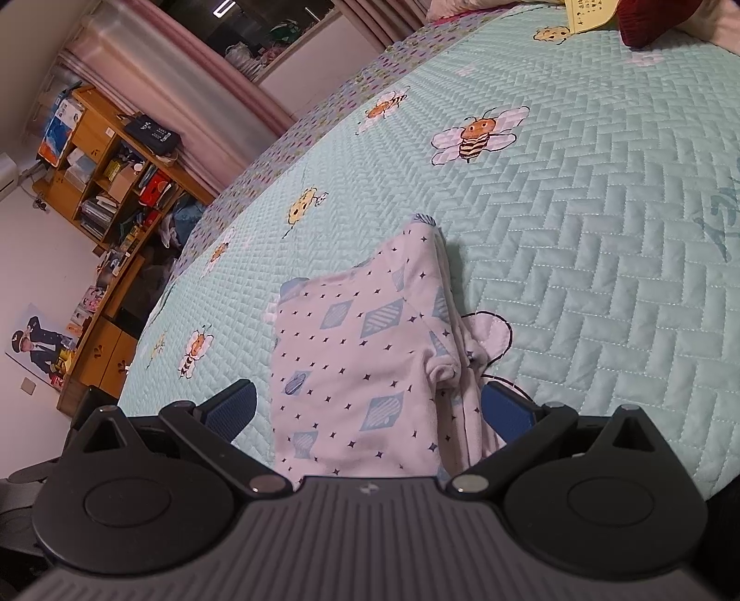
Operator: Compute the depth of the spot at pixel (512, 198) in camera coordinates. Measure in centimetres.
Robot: 27.1 centimetres
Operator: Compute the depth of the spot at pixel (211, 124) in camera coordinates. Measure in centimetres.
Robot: 206.4 centimetres
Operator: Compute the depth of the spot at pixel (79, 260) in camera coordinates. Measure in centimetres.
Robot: 200.5 centimetres
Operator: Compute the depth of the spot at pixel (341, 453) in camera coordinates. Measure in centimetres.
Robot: 21.5 centimetres
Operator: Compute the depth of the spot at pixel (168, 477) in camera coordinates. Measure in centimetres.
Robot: 5.1 centimetres
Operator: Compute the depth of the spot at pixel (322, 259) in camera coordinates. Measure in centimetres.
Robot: 44.9 centimetres
